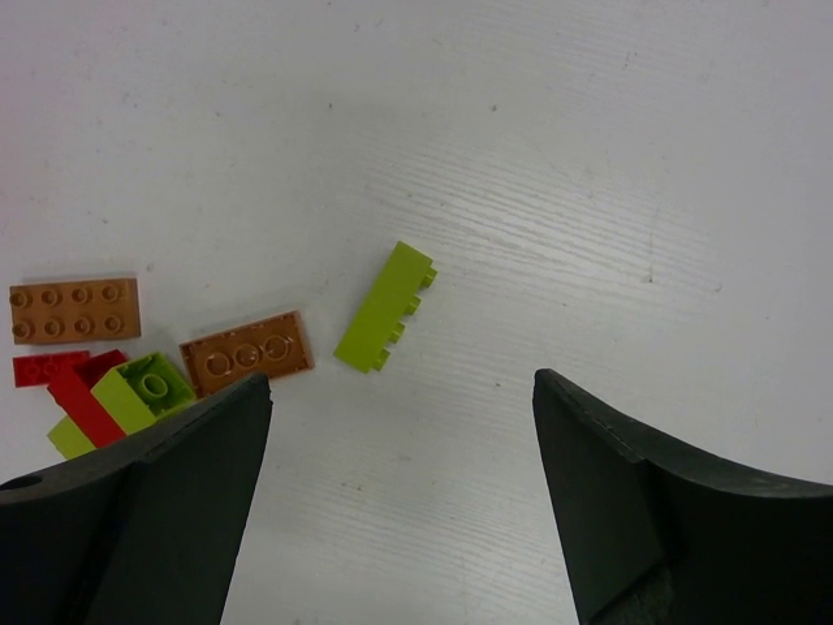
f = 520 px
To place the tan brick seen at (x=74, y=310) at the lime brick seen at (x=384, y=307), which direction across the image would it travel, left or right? Right
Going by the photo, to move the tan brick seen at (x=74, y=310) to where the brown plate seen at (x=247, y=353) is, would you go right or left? Right
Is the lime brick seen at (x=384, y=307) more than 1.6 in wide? Nope
